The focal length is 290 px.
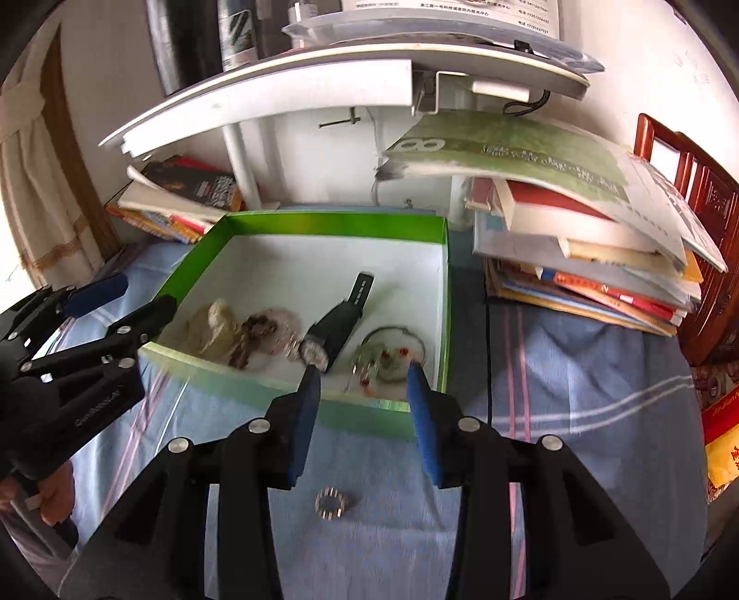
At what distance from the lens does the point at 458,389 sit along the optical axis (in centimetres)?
22.4

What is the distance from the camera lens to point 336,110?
0.368 meters

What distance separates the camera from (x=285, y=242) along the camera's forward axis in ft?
1.100

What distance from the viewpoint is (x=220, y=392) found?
0.215 m

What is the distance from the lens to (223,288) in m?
0.317

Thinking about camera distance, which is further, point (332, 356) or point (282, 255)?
point (282, 255)

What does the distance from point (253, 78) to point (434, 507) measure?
0.999ft

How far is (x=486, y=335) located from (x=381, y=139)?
0.329m

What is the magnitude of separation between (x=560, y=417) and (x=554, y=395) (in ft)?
0.071

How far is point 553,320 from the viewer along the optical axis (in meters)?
0.243

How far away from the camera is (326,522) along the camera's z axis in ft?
0.513

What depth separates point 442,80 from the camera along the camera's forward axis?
121mm

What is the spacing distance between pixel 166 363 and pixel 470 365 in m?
0.274

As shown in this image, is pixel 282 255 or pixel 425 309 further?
pixel 282 255

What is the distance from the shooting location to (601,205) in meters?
0.126

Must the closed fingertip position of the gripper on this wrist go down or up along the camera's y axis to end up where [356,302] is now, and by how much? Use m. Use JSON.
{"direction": "up", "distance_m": 0.034}

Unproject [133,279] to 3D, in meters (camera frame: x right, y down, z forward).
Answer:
(-0.402, -0.035, 0.371)

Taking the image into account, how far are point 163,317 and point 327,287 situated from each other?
0.643ft

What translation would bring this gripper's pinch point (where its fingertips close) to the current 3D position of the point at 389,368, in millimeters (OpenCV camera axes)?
(19, 22, 110)

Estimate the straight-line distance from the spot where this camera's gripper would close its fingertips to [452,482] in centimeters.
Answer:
7.2

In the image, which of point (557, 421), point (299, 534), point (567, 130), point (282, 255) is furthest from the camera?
point (282, 255)

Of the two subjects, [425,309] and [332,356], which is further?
[425,309]

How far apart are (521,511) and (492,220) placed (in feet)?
0.813

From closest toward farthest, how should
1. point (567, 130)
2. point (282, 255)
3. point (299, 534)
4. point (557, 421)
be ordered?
point (299, 534), point (557, 421), point (567, 130), point (282, 255)

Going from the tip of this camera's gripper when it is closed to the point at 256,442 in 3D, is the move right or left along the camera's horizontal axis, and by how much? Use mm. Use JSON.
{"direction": "left", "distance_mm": 31}

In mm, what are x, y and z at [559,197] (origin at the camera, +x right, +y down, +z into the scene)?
(149, -79, 171)

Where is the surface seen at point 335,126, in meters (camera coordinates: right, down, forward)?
(-0.048, -0.275, 0.391)
